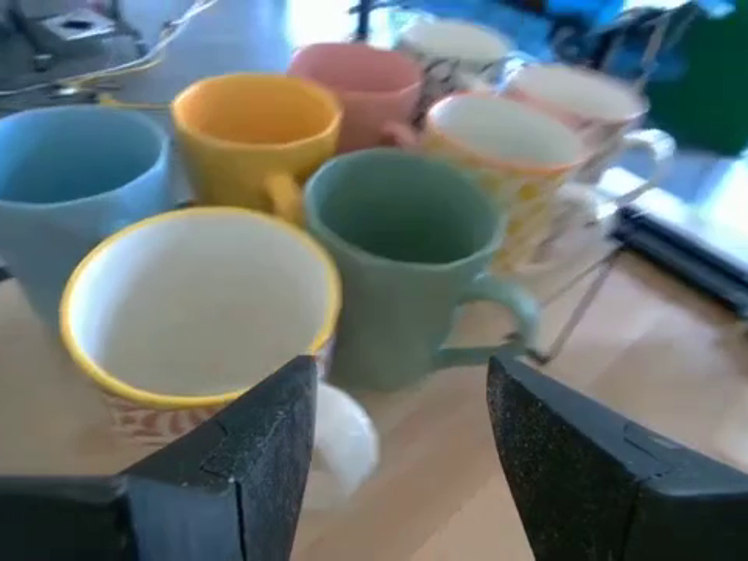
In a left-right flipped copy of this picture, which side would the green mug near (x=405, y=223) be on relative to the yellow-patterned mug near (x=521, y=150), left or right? right
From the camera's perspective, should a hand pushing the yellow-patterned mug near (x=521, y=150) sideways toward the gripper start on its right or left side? right
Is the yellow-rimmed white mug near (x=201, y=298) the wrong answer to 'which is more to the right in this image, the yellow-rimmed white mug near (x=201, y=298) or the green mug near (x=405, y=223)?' yes
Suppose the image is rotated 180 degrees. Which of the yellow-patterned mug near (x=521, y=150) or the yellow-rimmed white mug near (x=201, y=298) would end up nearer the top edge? the yellow-rimmed white mug
